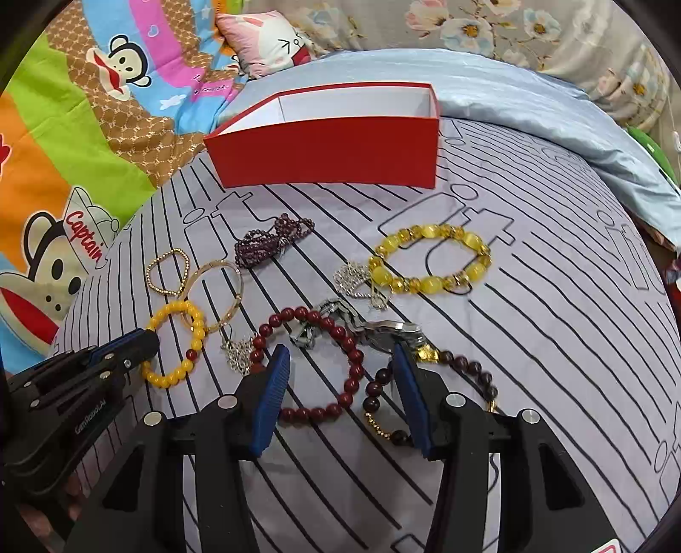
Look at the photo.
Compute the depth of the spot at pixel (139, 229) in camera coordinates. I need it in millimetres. approx. 251 mm
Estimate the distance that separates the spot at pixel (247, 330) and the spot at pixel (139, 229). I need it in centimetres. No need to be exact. approx. 24 cm
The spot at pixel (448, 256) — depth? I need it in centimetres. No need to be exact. approx. 17 cm
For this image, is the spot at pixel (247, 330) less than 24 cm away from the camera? yes
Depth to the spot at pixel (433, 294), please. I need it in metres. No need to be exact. approx. 0.15 m
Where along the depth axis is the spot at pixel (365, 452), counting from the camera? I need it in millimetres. approx. 106 mm
